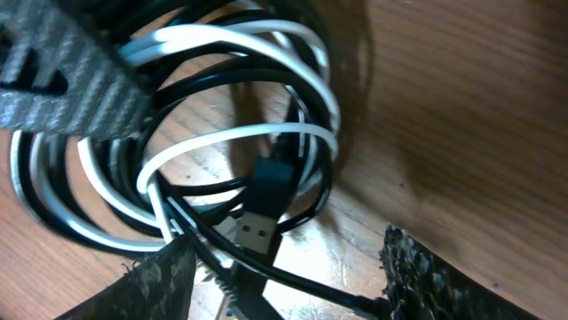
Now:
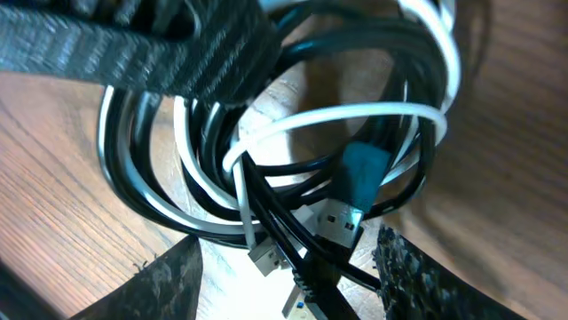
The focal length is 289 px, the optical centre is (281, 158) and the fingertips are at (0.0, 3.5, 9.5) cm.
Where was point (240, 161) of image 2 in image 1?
[155, 183]
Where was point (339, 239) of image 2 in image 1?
[255, 246]
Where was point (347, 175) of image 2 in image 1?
[257, 189]
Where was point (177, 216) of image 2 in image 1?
[106, 239]
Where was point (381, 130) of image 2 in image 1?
[286, 147]
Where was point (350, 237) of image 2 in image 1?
[265, 244]
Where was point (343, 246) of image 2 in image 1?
[258, 252]
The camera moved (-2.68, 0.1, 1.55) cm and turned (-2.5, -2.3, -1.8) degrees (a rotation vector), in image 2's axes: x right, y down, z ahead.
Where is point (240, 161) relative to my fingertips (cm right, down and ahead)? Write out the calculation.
In image 1: (155, 183)
Lens distortion: small
With the camera's turn undone = (155, 183) rotated by (2.5, 2.3, 1.8) degrees = (168, 166)
Parallax in x = 168 - 240 = -72 px
Pixels from centre = 168 - 281 = -113 px
Depth = (focal length × move right - pixels from centre × move ahead) / parallax = (289 × (-2.68) - (-113) × 1.55) / (-72) = (-774.52 - (-175.15)) / (-72) = -599.37 / (-72) = 8.3 cm
Right of the camera = (x - centre x) × depth / focal length = (240 - 281) × 8.3 / 289 = -1.2 cm
Down from the camera = (y - centre y) × depth / focal length = (161 - 158) × 8.3 / 289 = 0.1 cm
From the fingertips = (right, down, depth) - fingertips = (-1.2, 0.1, 8.3) - (0.0, 3.5, 9.5) = (-1.2, -3.4, -1.2) cm
If I closed now, would that point be between the fingertips? no
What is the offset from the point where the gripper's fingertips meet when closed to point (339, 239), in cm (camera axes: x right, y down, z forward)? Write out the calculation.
In image 1: (255, 246)
Lens distortion: small
With the camera's turn undone = (255, 246) rotated by (2.5, 2.3, 1.8) degrees = (264, 231)
Parallax in x = 264 - 339 = -75 px
Pixels from centre = 264 - 281 = -17 px
Depth = (focal length × move right - pixels from centre × move ahead) / parallax = (289 × (-2.68) - (-17) × 1.55) / (-75) = (-774.52 - (-26.35)) / (-75) = -748.17 / (-75) = 10.0 cm
Right of the camera = (x - centre x) × depth / focal length = (339 - 281) × 10.0 / 289 = 2.0 cm
Down from the camera = (y - centre y) × depth / focal length = (239 - 158) × 10.0 / 289 = 2.8 cm
From the fingertips = (right, down, depth) - fingertips = (2.0, 2.8, 10.0) - (0.0, 3.5, 9.5) = (2.0, -0.7, 0.5) cm
If I closed now, would that point be between the fingertips? maybe
